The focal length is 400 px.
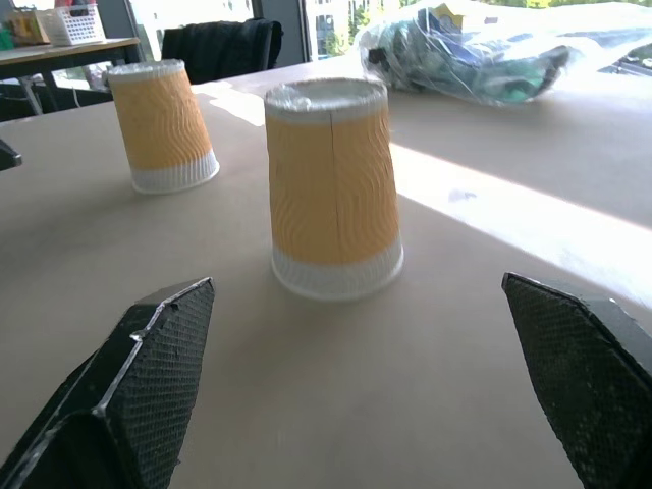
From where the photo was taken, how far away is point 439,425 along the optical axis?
0.13 meters

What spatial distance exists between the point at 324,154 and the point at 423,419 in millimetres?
103

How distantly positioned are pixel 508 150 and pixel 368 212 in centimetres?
20.0

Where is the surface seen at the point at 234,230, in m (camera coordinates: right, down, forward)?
(-0.052, -0.009, 0.250)

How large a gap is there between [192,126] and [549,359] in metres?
0.28

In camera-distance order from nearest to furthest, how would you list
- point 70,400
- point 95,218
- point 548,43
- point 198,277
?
point 70,400, point 198,277, point 95,218, point 548,43

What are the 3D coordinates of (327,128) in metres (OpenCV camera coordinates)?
(0.003, -0.046, 0.158)

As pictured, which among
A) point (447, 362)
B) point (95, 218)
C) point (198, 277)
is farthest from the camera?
point (95, 218)

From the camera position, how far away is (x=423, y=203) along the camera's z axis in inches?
10.08

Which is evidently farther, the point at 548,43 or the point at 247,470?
the point at 548,43

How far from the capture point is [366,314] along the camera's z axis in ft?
0.58

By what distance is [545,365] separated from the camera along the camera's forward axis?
8.4 centimetres

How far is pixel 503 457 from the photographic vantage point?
112 mm

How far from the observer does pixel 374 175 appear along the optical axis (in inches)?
6.58

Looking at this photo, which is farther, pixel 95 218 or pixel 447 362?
pixel 95 218

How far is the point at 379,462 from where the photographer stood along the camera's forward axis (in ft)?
0.39

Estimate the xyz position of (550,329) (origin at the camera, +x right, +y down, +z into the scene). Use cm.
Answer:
(4.7, 1.7, 8.1)

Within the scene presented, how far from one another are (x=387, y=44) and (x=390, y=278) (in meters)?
0.38

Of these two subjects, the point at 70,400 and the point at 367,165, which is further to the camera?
the point at 367,165

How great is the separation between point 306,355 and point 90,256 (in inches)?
6.23

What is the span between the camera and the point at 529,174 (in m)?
0.28

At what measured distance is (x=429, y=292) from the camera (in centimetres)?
18.5
